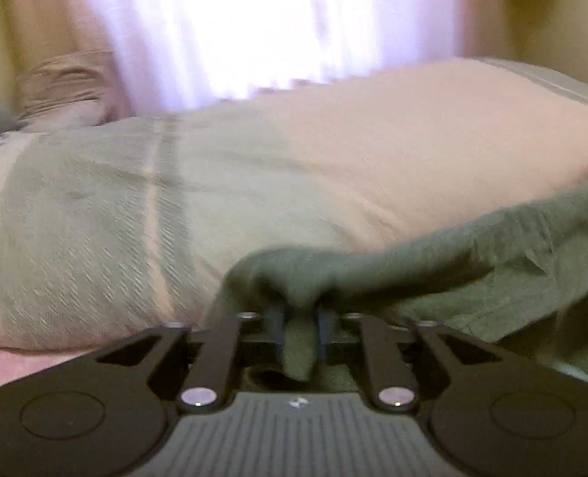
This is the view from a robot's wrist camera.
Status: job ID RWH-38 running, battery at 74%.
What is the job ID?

The job ID is RWH-38.

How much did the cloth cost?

Can't tell from the photo

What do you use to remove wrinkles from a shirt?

An iron or a steamer

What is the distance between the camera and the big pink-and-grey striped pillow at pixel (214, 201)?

approximately 48.2 cm

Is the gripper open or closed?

At least partly open

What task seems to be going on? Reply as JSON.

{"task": "handling a piece of cloth with a gripper"}

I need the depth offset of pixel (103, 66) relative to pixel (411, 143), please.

approximately 47.0 cm

